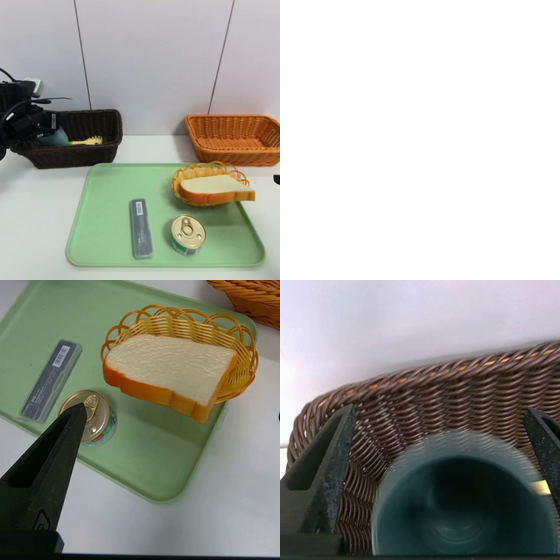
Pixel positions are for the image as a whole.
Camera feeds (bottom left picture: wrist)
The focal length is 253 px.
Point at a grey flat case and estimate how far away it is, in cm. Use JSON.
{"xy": [51, 381], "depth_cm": 34.9}
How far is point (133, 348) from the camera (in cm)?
29.0
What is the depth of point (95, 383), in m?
0.353
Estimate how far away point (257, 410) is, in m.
0.306
